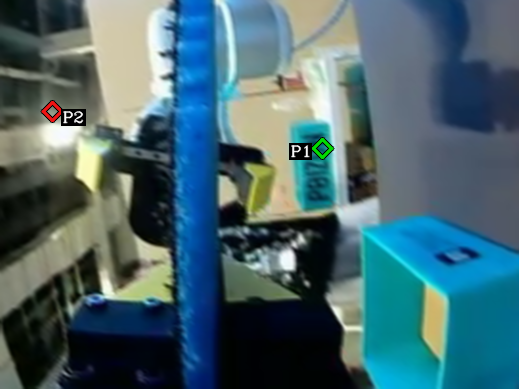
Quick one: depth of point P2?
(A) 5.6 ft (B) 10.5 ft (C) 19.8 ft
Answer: (C)
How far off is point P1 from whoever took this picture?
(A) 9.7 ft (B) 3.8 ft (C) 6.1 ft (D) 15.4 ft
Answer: (C)
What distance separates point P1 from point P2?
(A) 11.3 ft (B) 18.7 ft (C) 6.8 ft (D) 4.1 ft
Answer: (B)
